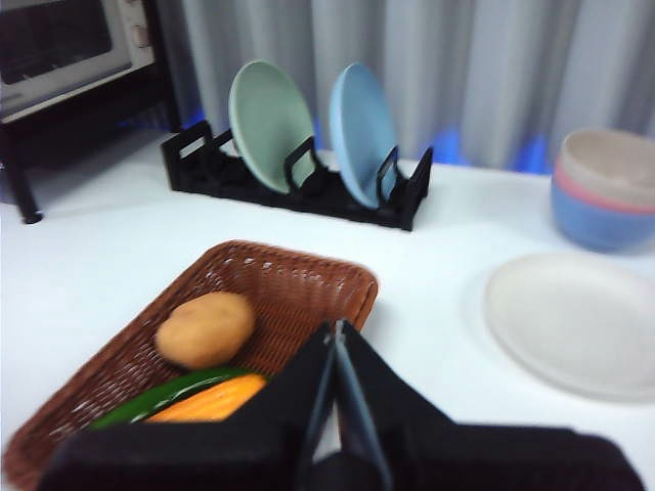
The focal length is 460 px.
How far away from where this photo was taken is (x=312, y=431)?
3.31 inches

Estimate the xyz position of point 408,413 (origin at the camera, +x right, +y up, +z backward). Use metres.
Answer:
(0.013, -0.030, -0.081)

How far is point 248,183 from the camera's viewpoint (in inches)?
27.70

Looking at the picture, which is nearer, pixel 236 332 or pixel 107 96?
pixel 236 332

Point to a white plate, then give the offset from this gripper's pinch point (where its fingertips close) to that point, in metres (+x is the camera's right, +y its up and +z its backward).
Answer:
(573,321), offset (0.246, -0.051, -0.359)

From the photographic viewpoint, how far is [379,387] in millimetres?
91

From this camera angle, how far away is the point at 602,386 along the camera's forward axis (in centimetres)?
39.1

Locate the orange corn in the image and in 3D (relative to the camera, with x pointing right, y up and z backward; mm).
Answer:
(209, 400), at (-93, -116, -342)

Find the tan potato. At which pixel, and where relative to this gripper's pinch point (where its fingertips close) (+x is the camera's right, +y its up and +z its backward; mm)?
(205,330), offset (-111, -44, -265)

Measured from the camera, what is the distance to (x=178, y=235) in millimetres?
631

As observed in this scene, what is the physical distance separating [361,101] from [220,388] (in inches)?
17.42

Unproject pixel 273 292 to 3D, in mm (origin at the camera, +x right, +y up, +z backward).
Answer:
(-67, -52, -498)

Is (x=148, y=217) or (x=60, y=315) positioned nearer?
(x=60, y=315)

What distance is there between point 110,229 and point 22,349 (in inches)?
8.66

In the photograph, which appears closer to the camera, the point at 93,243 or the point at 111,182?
the point at 93,243

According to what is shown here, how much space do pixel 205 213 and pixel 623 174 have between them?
22.46 inches

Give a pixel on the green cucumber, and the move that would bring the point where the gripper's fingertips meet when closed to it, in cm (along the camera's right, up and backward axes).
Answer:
(154,400), offset (-14.1, -9.2, -23.6)

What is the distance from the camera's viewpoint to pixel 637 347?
450mm

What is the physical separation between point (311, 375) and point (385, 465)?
0.028 m

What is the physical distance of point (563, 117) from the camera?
713mm

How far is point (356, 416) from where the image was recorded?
0.300 ft
